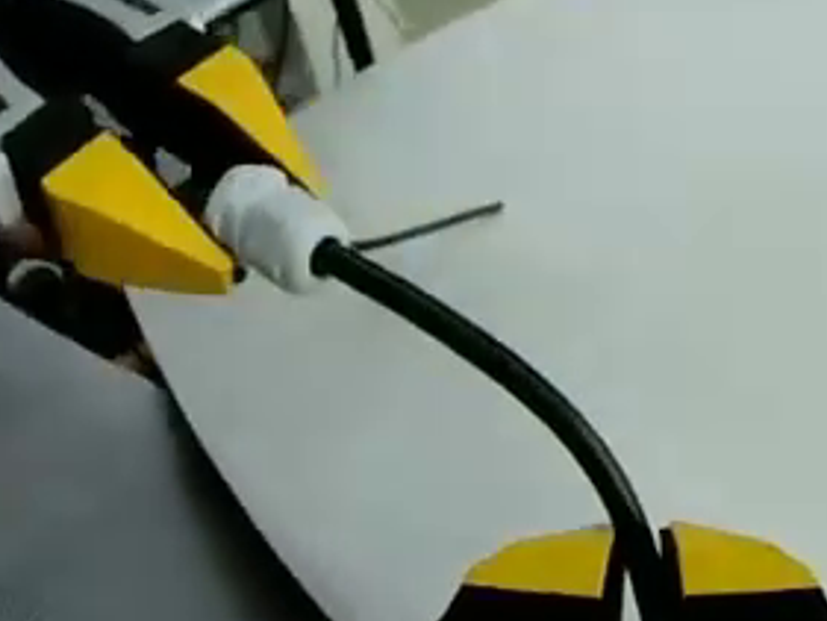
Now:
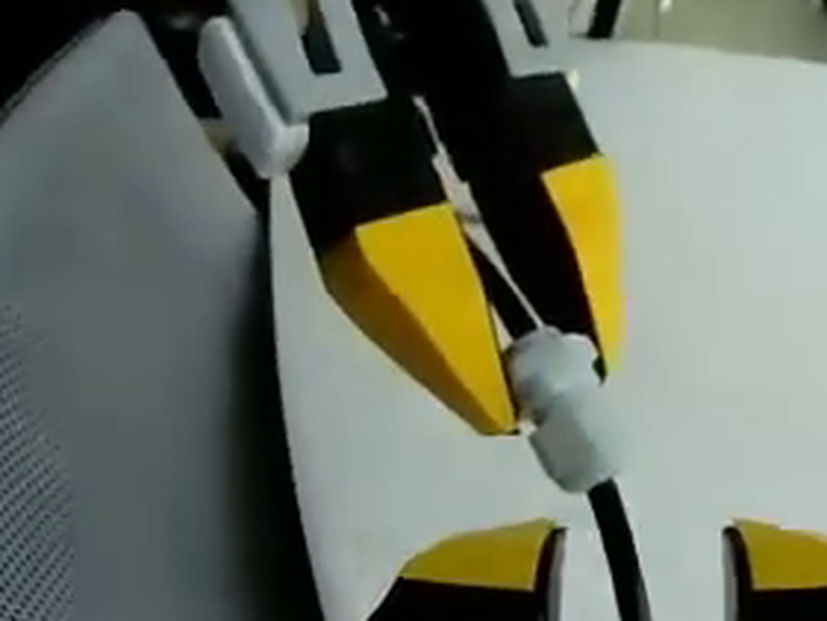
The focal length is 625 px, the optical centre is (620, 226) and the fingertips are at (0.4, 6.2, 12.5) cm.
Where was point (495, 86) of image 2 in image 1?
[126, 53]
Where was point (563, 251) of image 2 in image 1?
[220, 120]
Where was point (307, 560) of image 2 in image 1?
out of view
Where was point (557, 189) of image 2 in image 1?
[195, 83]
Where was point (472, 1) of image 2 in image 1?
[95, 20]
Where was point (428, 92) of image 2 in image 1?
[88, 90]
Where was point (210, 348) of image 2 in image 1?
[171, 500]
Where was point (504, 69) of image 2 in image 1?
[129, 40]
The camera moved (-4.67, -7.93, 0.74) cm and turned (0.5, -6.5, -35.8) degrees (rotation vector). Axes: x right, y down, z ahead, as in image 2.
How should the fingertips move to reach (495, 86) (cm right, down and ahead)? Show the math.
Match in image 1: (126, 53)
Lens distortion: too large to triangulate
Depth ~ 13.5 cm
Right of the camera = (x - centre x) * depth / focal length = (495 - 620) * 13.5 / 625 = -2.7 cm
Down from the camera = (y - centre y) * depth / focal length = (86 - 226) * 13.5 / 625 = -3.0 cm
From the fingertips = (right, down, depth) - fingertips = (-2.7, -3.0, 13.5) - (0.4, 6.2, 12.5) = (-3.1, -9.2, 1.0) cm
Would the fingertips close on that exact spot? no
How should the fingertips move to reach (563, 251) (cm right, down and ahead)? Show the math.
Match in image 1: (220, 120)
Lens distortion: too large to triangulate
Depth ~ 13.2 cm
Right of the camera = (x - centre x) * depth / focal length = (563 - 620) * 13.2 / 625 = -1.2 cm
Down from the camera = (y - centre y) * depth / focal length = (251 - 226) * 13.2 / 625 = 0.5 cm
From the fingertips = (right, down, depth) - fingertips = (-1.2, 0.5, 13.2) - (0.4, 6.2, 12.5) = (-1.6, -5.7, 0.7) cm
Would the fingertips close on that exact spot? no
